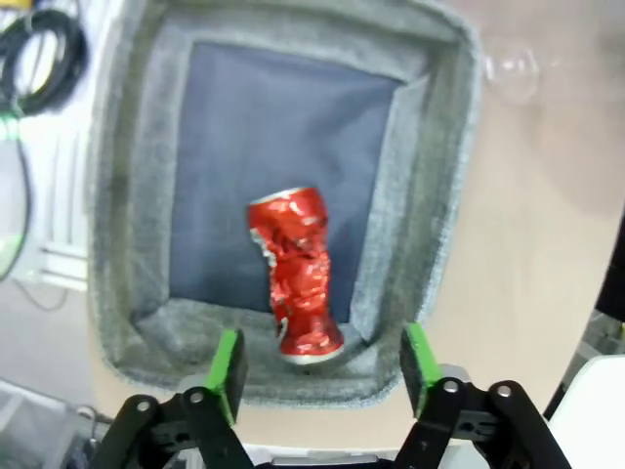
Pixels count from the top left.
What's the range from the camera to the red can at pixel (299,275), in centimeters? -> 23.2 cm
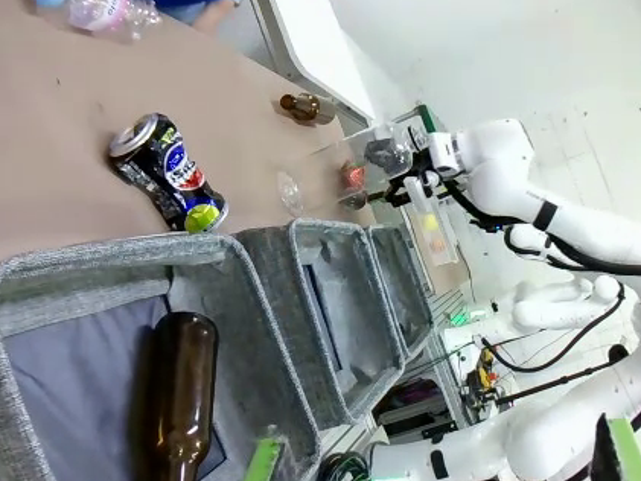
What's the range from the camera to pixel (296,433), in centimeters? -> 48.6 cm
